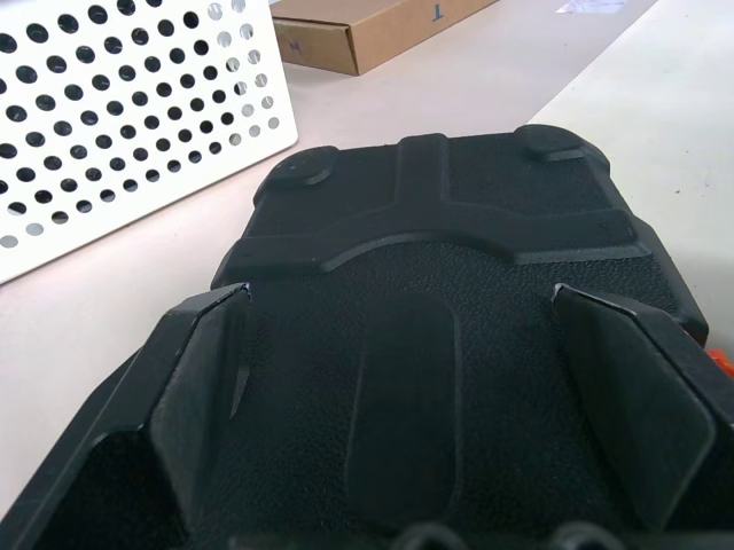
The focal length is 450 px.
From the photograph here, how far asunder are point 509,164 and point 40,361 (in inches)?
8.41

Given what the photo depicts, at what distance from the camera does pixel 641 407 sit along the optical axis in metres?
0.070

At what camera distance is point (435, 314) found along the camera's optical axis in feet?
0.338

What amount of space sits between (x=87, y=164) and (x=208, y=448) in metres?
0.234

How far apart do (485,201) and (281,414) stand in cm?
8.3

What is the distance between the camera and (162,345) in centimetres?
6.9

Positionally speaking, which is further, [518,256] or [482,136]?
[482,136]

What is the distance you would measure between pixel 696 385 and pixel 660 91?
28.1cm

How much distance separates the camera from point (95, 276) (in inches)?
9.44

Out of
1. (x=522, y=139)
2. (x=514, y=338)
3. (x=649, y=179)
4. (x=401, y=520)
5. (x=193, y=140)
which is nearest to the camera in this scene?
(x=401, y=520)

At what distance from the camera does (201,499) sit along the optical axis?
71 mm

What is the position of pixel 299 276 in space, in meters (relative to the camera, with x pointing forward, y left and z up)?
(0.124, 0.018, 0.000)

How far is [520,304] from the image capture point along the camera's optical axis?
0.334 feet

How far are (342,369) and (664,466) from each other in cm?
5.8

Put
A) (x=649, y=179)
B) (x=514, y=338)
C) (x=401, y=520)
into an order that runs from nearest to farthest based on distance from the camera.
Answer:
(x=401, y=520) → (x=514, y=338) → (x=649, y=179)

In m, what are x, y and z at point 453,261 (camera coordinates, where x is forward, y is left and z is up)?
(0.114, -0.022, 0.004)

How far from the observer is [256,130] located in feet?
0.964

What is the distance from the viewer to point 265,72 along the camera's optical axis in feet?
0.910

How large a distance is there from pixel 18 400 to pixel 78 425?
16.8 centimetres

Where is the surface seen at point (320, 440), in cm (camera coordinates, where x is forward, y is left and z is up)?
(8.5, 0.9, -3.1)

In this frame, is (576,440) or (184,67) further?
(184,67)

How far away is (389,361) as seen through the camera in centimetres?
9.6

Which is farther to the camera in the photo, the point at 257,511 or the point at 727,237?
the point at 727,237
